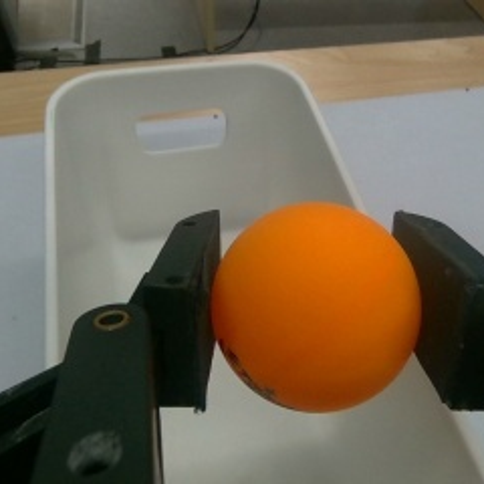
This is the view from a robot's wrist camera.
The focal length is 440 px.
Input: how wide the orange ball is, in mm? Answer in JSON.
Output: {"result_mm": 41}
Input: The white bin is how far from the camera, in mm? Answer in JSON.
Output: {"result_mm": 207}
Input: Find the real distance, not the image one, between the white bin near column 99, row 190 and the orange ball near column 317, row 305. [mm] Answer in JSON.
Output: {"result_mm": 158}
